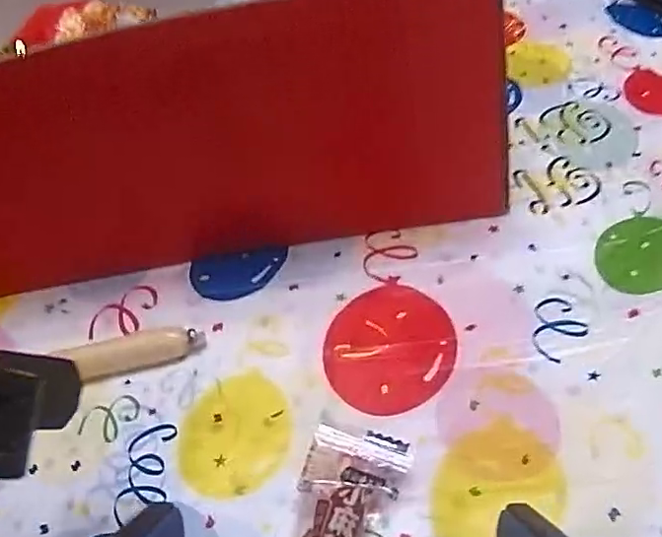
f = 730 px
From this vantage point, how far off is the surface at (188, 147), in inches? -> 9.5 inches
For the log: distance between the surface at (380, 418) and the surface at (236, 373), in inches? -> 2.1 inches
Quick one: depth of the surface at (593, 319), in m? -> 0.234 meters
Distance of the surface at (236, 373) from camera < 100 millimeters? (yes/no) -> No
